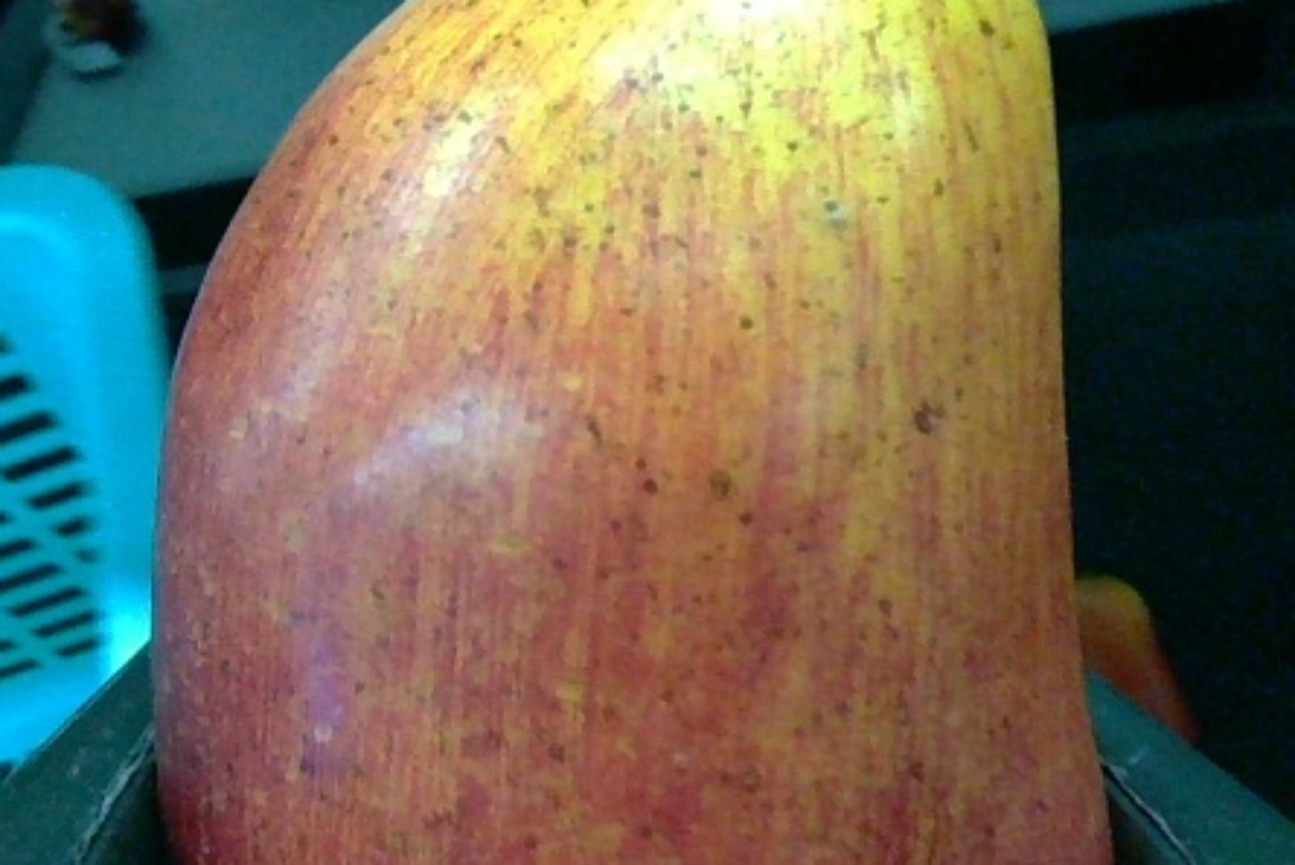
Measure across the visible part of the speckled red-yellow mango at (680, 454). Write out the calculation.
Physical span ≈ 5.5 cm
Edges: (164, 454), (1066, 454)
Apparent span = 1066 - 164 = 902 px
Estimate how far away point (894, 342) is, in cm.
6.1
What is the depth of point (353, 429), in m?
0.062
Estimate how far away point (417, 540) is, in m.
0.061
